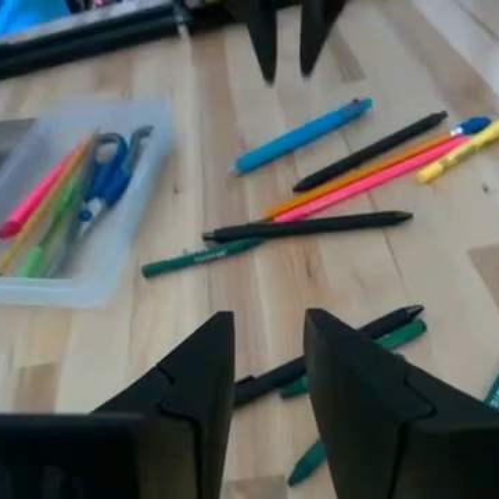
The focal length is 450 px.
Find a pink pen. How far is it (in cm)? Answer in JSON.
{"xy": [13, 223], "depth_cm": 36.8}
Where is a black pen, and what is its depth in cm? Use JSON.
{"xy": [431, 119], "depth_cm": 35.8}
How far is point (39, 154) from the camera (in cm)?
42.3
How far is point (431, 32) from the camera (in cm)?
45.8
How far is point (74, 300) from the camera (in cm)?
29.7
